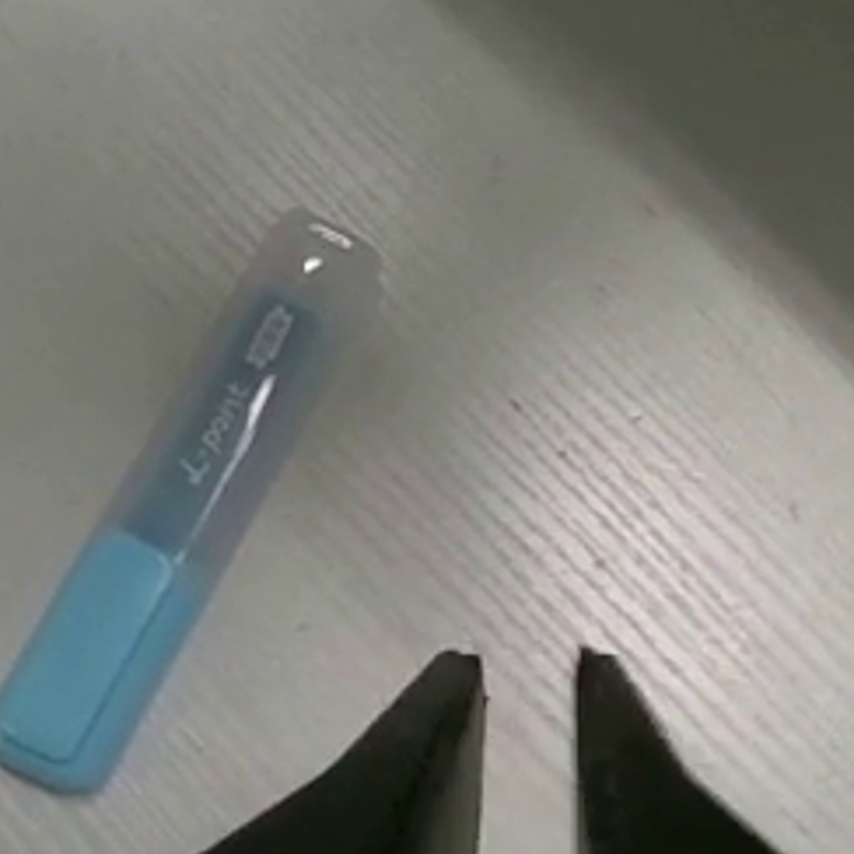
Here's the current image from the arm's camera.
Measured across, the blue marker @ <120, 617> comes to two centimetres.
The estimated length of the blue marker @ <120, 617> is twelve centimetres.
